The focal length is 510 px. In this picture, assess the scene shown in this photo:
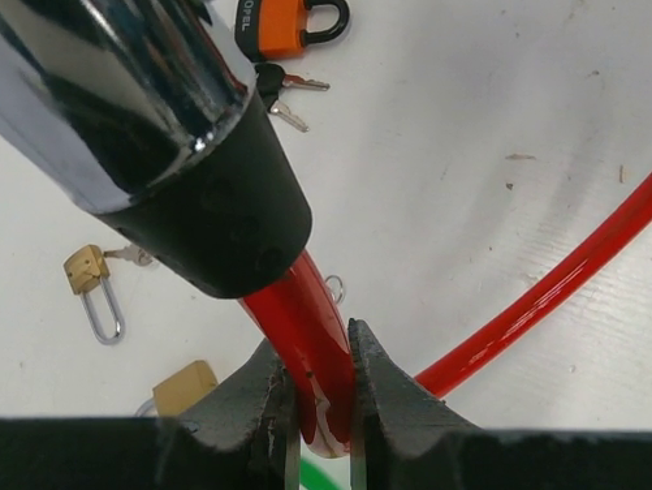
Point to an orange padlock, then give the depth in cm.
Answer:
[281,21], 32.5 cm

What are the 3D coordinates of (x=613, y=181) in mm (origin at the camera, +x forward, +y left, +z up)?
(260, -147, 32)

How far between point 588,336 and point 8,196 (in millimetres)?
441

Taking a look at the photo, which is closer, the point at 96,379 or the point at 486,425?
the point at 486,425

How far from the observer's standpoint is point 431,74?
0.304 m

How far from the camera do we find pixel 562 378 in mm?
254

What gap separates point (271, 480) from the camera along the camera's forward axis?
6.3cm

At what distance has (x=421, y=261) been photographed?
29.0 cm

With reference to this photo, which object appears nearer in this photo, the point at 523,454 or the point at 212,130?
the point at 523,454

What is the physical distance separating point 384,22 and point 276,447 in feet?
0.994

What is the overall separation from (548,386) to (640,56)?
0.576ft

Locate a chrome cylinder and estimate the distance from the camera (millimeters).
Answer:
(68,44), 54 millimeters

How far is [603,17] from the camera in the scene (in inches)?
10.77

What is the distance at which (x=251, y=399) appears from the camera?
0.086 meters

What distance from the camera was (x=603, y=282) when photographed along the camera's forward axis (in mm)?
254

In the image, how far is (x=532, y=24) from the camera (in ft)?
0.940

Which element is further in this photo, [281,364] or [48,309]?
[48,309]

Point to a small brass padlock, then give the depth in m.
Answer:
(90,273), 0.366 m

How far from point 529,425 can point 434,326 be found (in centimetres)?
7.0

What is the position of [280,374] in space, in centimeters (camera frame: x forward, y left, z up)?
(10.0, 0.9, -2.6)

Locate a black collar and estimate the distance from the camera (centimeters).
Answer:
[216, 207], 6.8 centimeters

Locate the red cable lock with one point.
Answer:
[298, 312]
